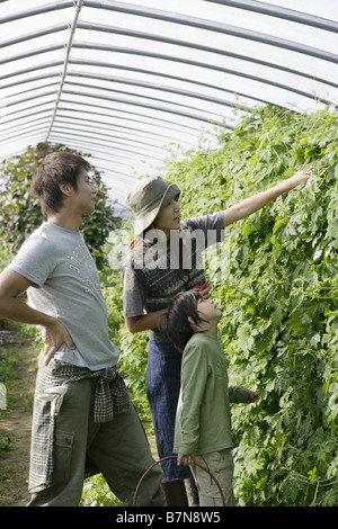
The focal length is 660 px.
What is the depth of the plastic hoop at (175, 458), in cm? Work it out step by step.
Edge pixels: (132, 499), (225, 499)
True size ≈ 34.4 cm
Apparent size = 225 − 132 = 93 px
Depth = focal length × true size ÷ apparent size = 660 × 34.4 ÷ 93 = 244.1 cm
